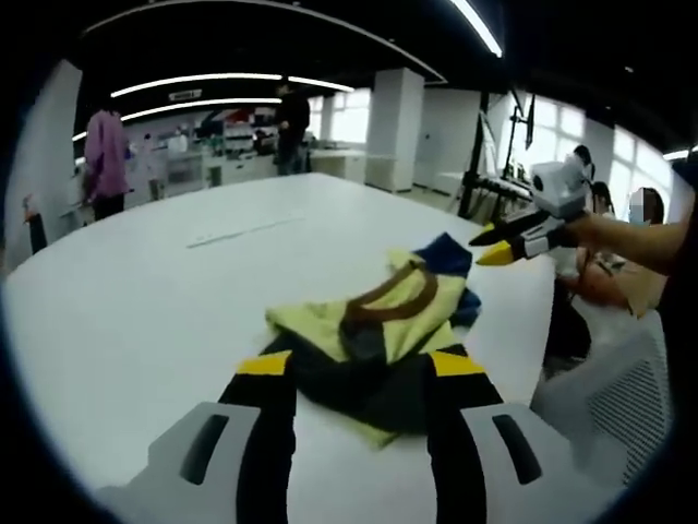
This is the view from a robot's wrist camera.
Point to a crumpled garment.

(376, 328)

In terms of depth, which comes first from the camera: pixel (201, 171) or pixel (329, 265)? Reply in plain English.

Pixel (329, 265) is closer.

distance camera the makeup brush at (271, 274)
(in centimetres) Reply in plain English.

I don't see any makeup brush in this image.

